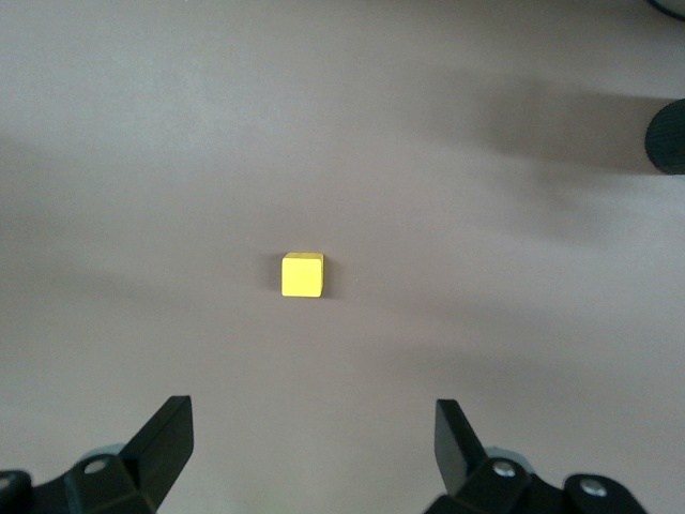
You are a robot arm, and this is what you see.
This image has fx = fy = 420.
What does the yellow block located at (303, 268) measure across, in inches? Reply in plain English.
The yellow block located at (303, 268) is approximately 2.0 inches in width.

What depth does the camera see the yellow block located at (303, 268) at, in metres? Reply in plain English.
Seen from the camera, the yellow block located at (303, 268) lies at a depth of 0.525 metres.

